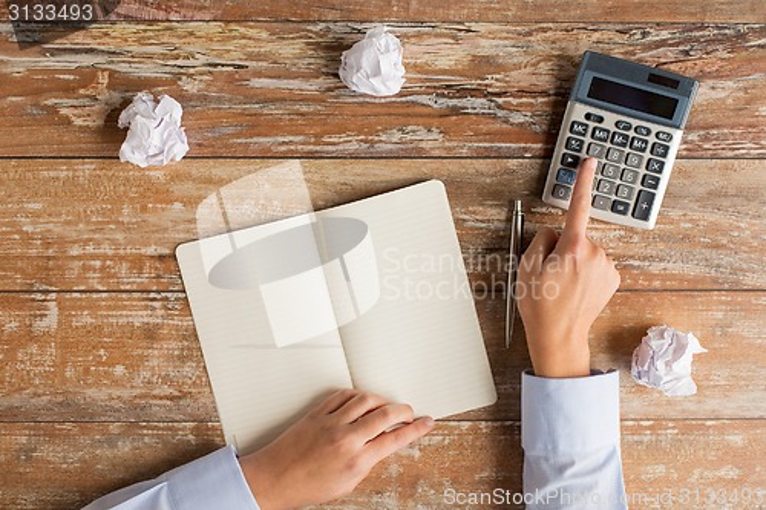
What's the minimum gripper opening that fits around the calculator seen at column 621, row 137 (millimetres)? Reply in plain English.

Somewhere near 108 mm.

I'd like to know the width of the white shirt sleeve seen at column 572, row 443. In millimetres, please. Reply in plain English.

It's about 90 mm across.

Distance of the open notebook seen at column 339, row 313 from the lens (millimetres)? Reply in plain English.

Somewhere near 1127 mm.

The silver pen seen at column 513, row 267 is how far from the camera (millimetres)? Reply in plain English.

I'd say 1124 mm.

